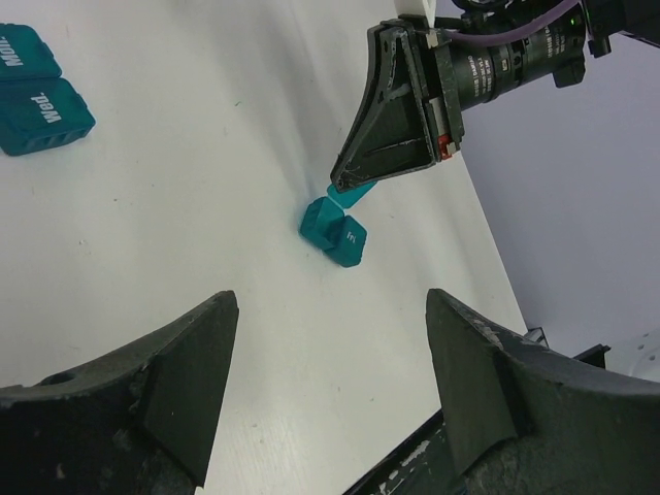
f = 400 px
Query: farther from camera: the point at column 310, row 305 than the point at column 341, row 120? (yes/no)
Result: no
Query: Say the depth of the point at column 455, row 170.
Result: 67.2 cm
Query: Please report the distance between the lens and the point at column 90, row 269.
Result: 20.5 cm
